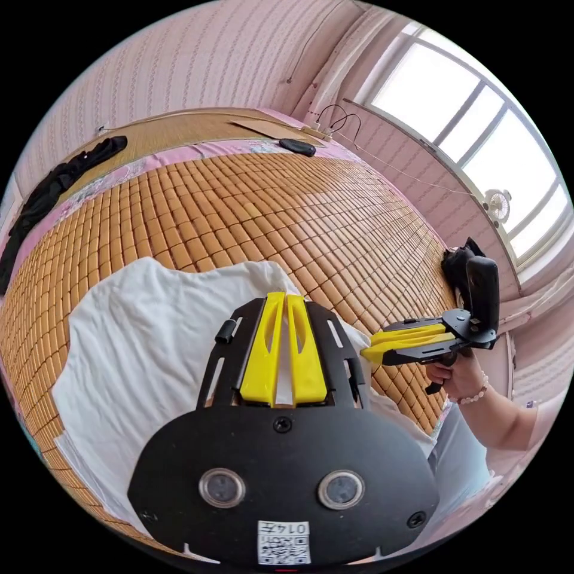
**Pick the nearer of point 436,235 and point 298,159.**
point 298,159

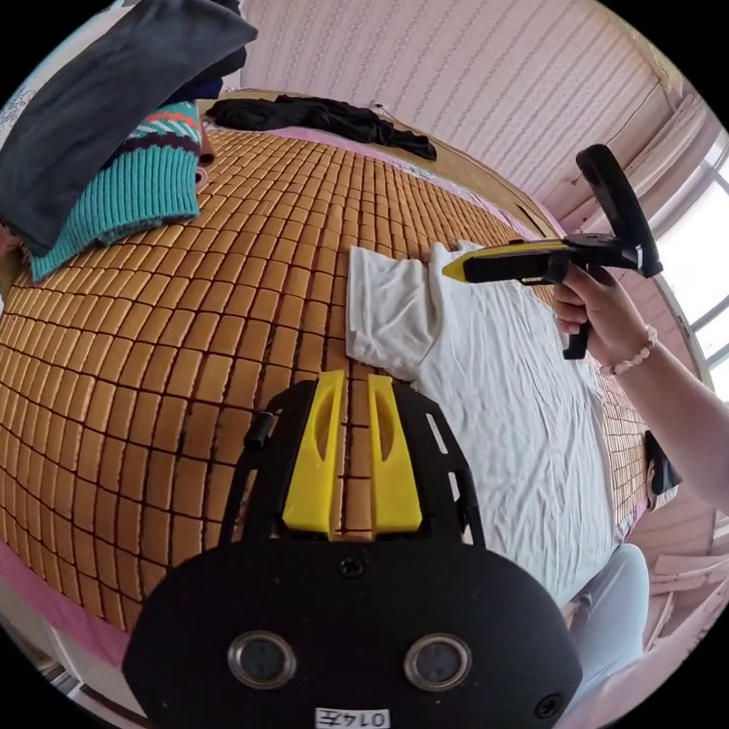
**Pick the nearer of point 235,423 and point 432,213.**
point 235,423

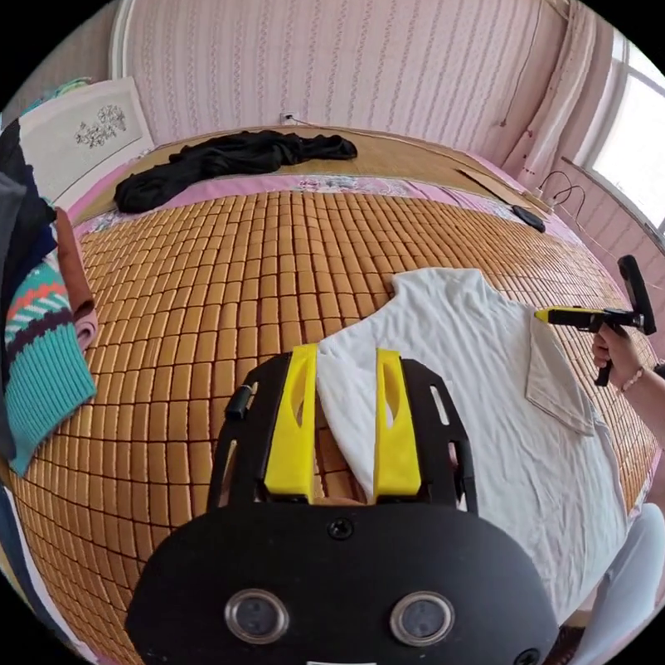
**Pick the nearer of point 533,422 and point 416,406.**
point 416,406

